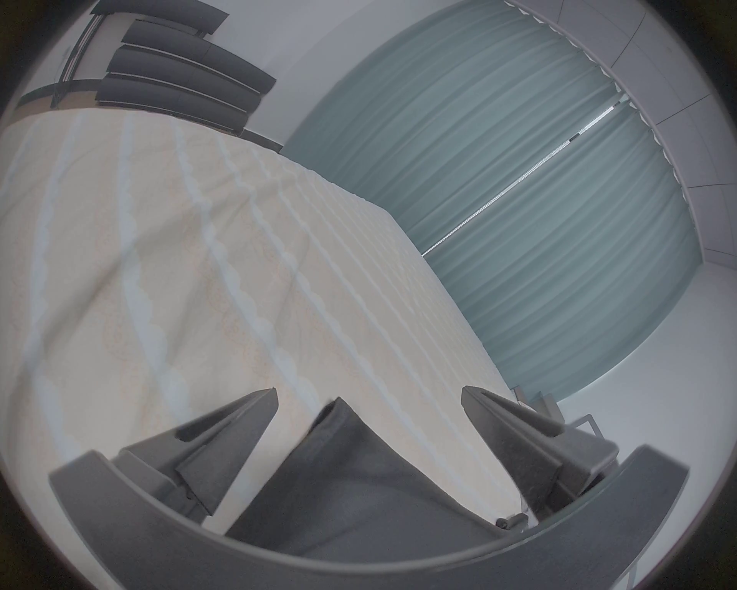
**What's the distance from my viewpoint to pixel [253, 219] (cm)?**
20.7

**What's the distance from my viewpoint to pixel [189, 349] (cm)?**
9.5

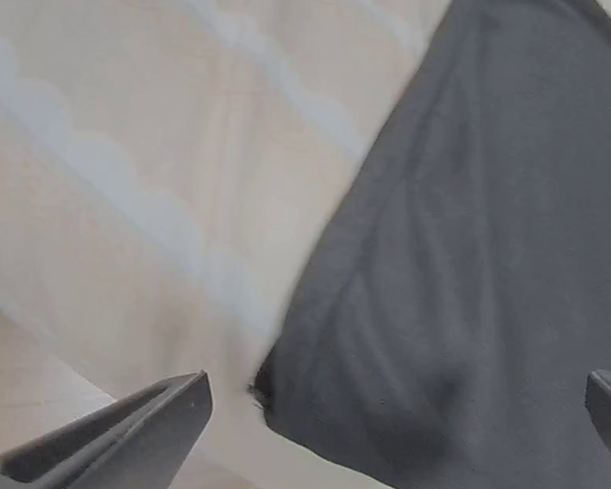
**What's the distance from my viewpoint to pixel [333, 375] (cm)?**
13.1

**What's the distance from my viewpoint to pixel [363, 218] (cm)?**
14.8

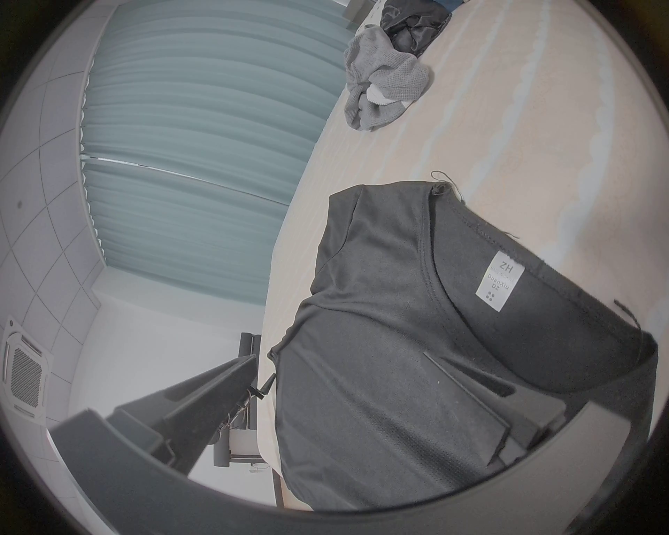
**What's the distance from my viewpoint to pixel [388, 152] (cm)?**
22.9

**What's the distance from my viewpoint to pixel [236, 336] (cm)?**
210.6

